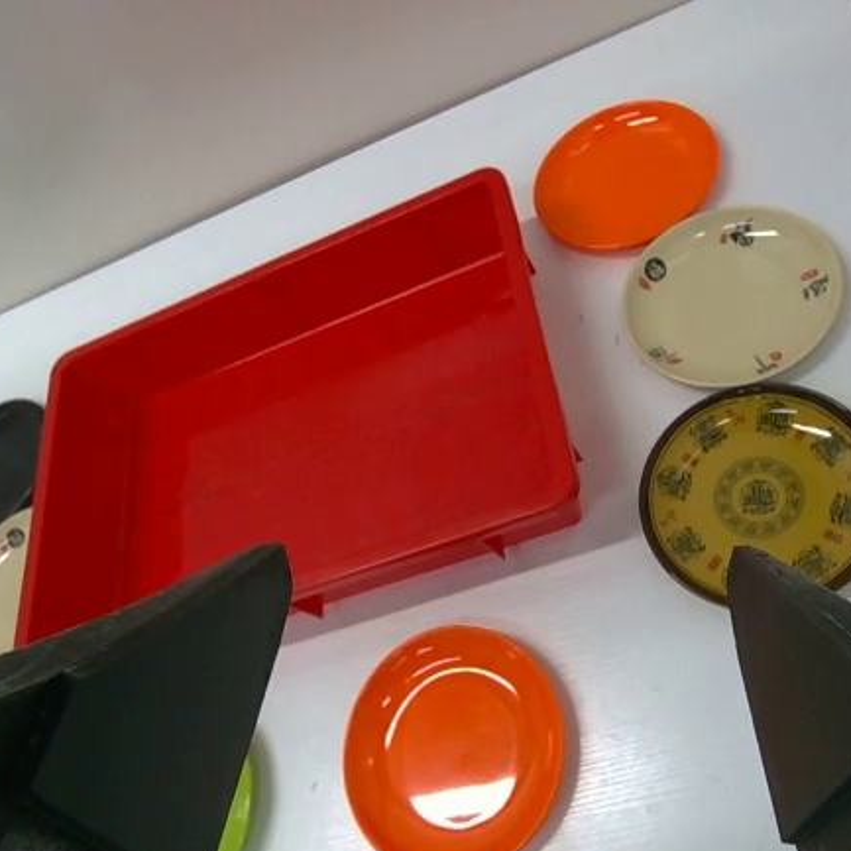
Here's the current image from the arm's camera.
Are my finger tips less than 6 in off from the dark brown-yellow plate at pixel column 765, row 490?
No
